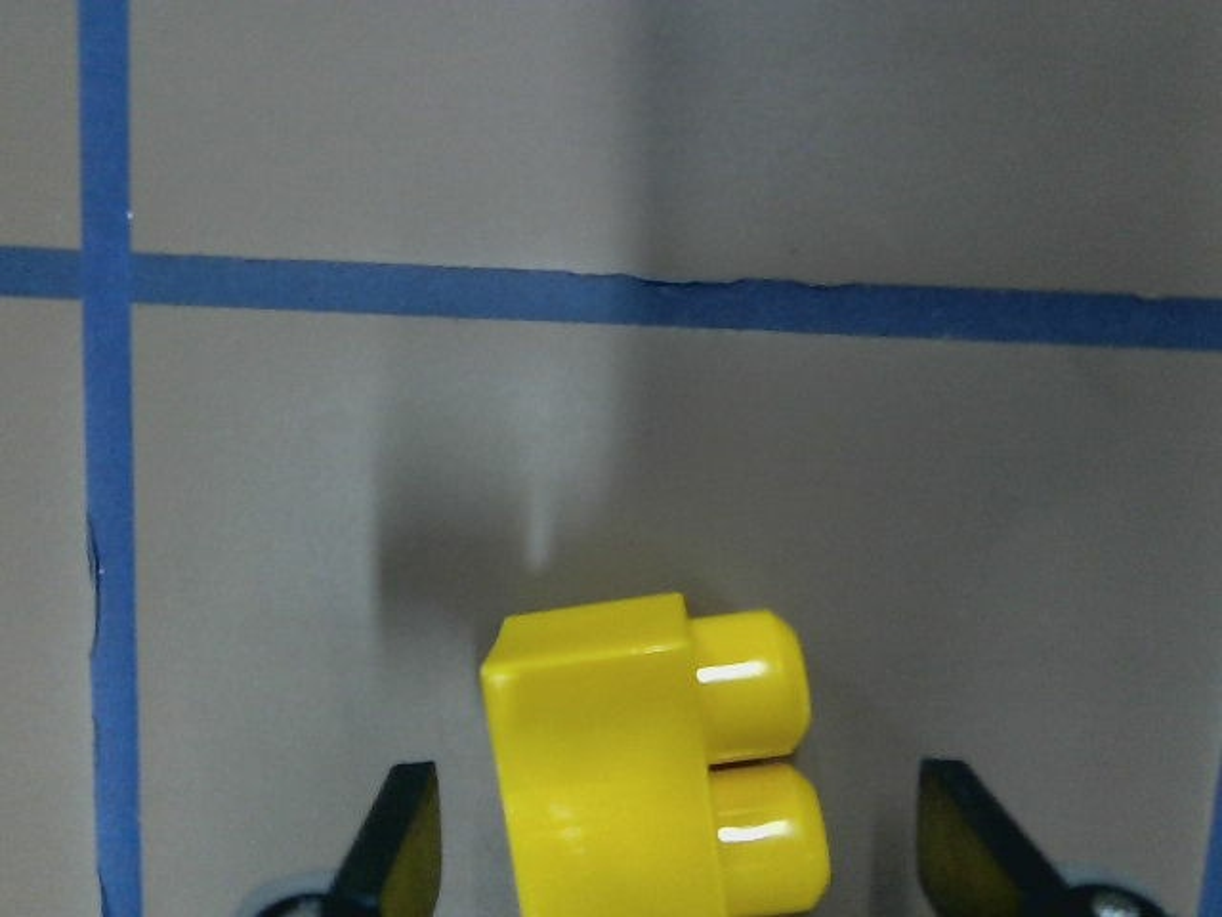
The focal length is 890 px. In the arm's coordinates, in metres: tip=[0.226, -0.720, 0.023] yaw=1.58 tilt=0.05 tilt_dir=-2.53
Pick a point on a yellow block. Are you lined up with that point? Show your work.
Yellow block: at (617, 702)
Spot straight below the gripper: (684, 779)
Offset right in the picture ≈ -0.011 m
Offset up in the picture ≈ 0.016 m
Picture right, in the arm's axes = (cos(yaw), sin(yaw)) = (cos(1.58), sin(1.58)) = (-0.009, 1.000)
Picture up, in the arm's axes = (-sin(yaw), cos(yaw)) = (-1.000, -0.009)
Move = offset right × picture right + offset up × picture up = -0.011 × (-0.009, 1.000) + 0.016 × (-1.000, -0.009) = (-0.016, -0.011) m
New position = tip + move = (0.226, -0.720) + (-0.016, -0.011) = (0.210, -0.731) m
Distance to move = √((-0.016)² + (-0.011)²) = 0.019 m
Lined up (within 0.02 m)? 0.019 < 0.02, so yes
